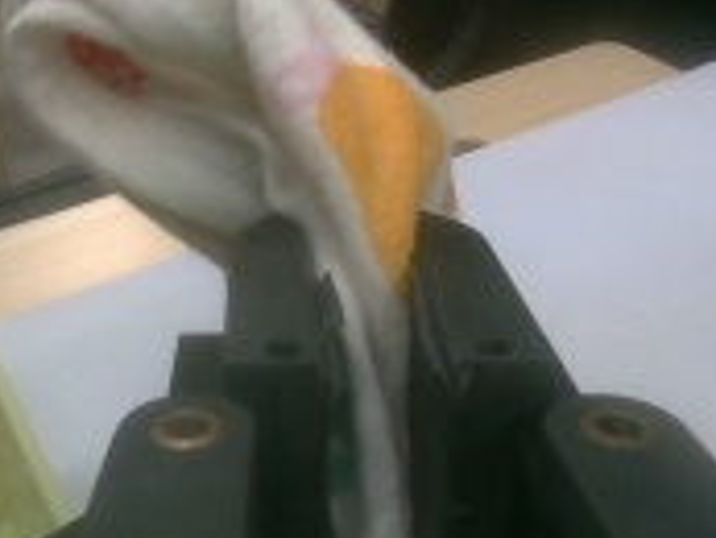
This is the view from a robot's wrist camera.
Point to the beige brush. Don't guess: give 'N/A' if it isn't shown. N/A
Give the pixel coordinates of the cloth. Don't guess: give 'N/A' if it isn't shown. (300, 151)
